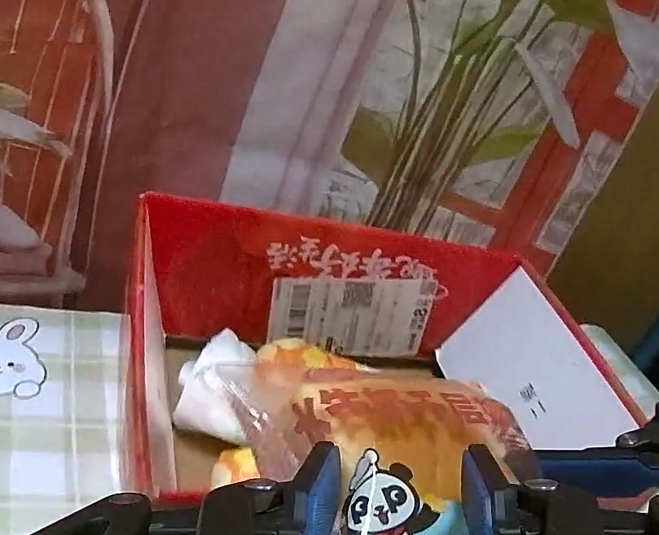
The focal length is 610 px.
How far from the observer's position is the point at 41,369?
390mm

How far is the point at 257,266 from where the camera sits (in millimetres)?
421

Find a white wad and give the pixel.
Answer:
(215, 383)

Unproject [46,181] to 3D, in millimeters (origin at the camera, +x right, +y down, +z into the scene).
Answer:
(-241, -75, 480)

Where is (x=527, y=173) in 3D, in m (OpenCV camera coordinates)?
(0.195, -0.095, 0.587)

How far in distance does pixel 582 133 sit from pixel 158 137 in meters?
0.403

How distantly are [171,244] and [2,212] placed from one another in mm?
209

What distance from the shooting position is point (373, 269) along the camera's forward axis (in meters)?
0.446

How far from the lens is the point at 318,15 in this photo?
0.455 metres

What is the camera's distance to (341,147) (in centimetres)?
53.1

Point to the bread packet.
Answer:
(402,440)

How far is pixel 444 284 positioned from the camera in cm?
47.1

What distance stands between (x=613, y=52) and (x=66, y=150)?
50.0 cm

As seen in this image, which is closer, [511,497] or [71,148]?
[511,497]

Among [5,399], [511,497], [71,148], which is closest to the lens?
[511,497]

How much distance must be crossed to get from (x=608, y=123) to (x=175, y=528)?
59.9cm

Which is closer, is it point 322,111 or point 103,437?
point 103,437

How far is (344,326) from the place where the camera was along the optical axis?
0.464m

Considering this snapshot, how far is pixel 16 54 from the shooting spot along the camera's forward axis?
412mm

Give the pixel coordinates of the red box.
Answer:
(150, 335)
